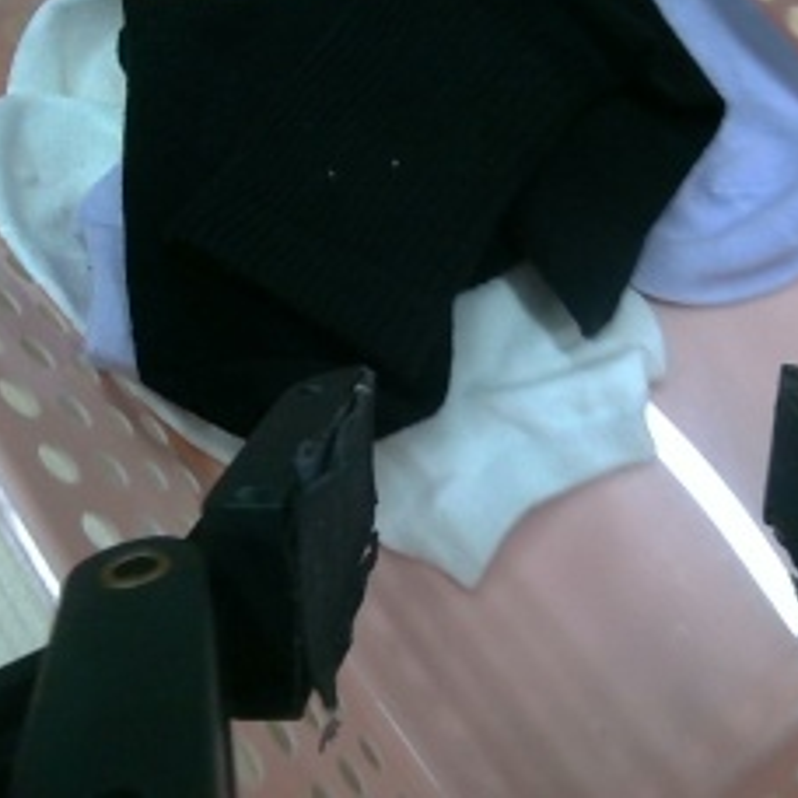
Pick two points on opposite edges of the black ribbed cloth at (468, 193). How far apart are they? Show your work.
Actual size ≈ 13.5 cm
Opposite edges: (128, 203), (677, 187)
Size in pixels = √((677 − 128)² + (203 − 187)²) = 549 px
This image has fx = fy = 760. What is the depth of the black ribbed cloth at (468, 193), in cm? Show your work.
Depth = focal length × actual size / size in pixels = 760 × 13.5 / 549 = 18.7 cm
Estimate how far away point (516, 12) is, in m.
0.191
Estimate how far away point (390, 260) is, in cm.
17.4
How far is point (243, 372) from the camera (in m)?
0.173
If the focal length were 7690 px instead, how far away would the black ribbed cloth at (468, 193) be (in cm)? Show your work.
Depth = focal length × actual size / size in pixels = 7690 × 13.5 / 549 = 189.1 cm
